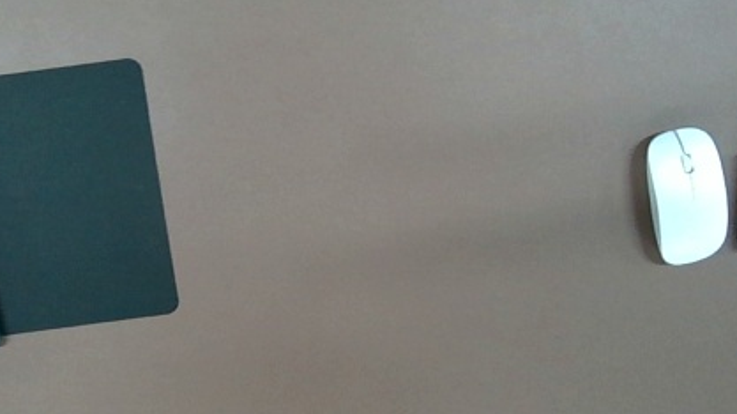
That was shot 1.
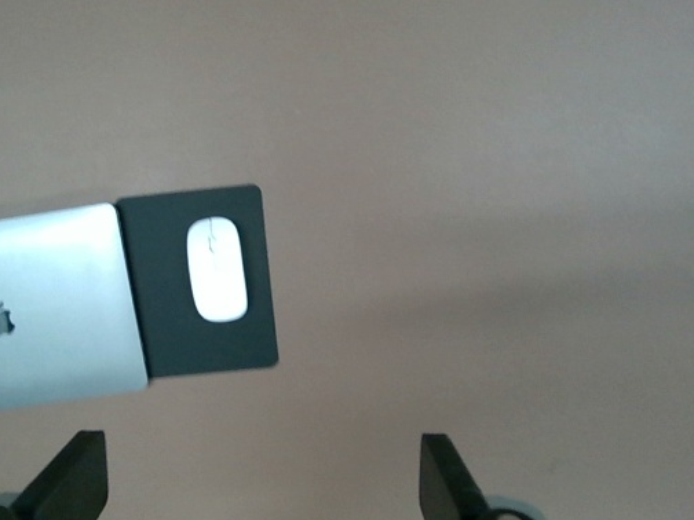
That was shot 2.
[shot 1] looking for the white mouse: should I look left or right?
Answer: right
